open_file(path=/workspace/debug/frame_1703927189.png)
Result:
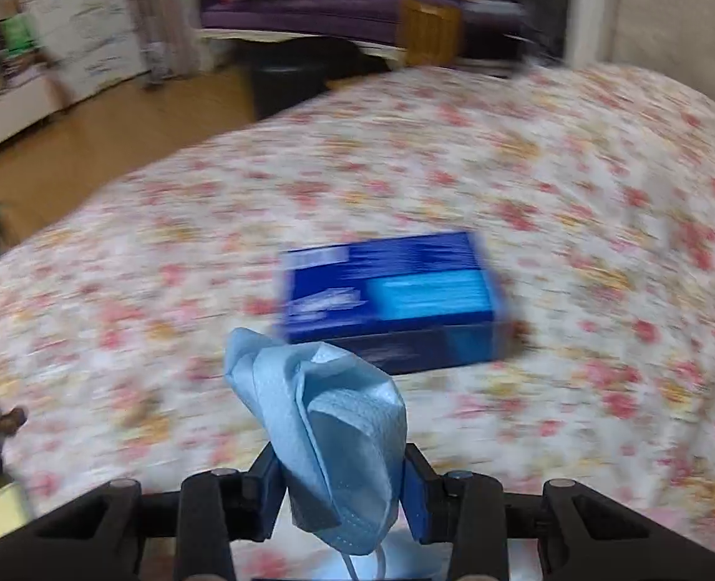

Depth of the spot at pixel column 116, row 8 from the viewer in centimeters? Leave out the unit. 189.0
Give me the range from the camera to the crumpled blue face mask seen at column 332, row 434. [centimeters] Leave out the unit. 11.2
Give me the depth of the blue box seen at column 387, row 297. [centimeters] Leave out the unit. 30.1
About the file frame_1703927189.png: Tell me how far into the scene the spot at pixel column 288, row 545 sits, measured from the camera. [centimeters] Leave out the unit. 24.2
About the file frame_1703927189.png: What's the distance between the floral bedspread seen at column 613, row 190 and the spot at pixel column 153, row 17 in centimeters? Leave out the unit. 233.1
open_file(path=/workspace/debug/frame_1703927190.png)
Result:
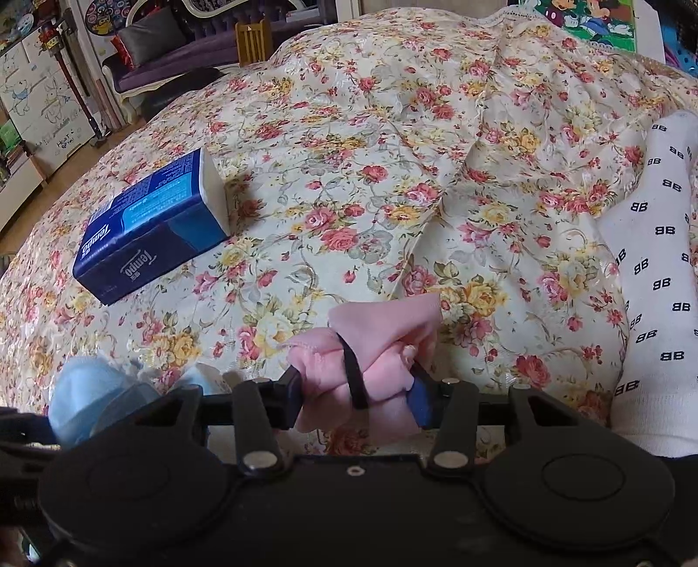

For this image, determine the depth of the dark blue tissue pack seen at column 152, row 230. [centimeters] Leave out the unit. 21.6
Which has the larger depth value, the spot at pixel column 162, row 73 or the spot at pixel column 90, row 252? spot at pixel column 162, row 73
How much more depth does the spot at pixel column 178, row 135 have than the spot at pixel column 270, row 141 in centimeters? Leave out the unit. 5.9
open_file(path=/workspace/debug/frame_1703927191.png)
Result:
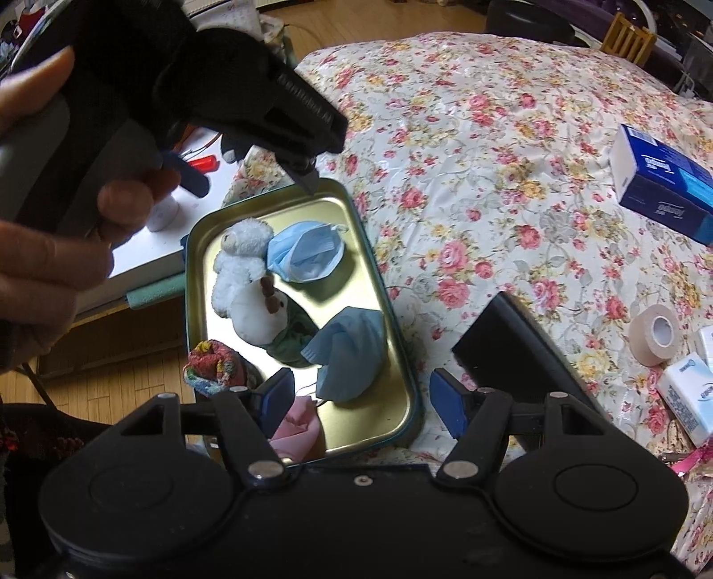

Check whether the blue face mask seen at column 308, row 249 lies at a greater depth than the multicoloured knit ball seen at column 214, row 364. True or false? true
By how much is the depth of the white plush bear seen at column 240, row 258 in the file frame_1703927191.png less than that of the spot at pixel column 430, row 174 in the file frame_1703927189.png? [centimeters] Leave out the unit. 15.8
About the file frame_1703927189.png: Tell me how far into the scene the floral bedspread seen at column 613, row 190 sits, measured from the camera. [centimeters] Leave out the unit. 42.8
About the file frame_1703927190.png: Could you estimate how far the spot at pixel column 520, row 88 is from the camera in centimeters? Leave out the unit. 28.3
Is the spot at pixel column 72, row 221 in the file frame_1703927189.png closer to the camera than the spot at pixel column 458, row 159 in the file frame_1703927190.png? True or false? false
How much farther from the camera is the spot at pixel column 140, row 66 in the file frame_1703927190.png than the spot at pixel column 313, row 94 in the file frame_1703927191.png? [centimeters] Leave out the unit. 110.1
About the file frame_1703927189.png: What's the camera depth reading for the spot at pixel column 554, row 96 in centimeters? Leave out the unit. 50.2
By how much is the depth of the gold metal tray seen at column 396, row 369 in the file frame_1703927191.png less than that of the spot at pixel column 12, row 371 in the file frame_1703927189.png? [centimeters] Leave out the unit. 8.5
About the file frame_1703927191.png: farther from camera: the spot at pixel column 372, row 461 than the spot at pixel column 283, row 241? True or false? false
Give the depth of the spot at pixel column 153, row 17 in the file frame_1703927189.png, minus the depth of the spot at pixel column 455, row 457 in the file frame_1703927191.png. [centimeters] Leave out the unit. 183.5
